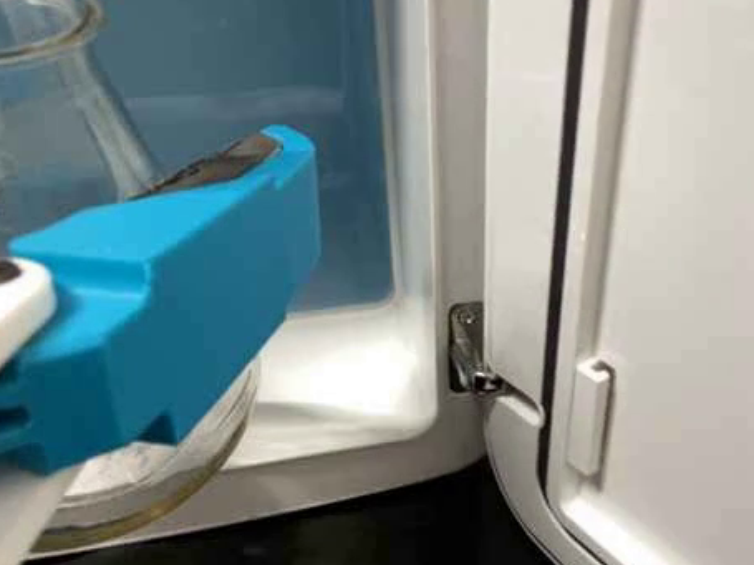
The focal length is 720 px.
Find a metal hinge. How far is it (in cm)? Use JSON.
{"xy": [473, 376], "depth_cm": 21.6}
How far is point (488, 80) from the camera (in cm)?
18.0
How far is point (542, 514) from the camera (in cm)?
21.7
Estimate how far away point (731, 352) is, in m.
0.15
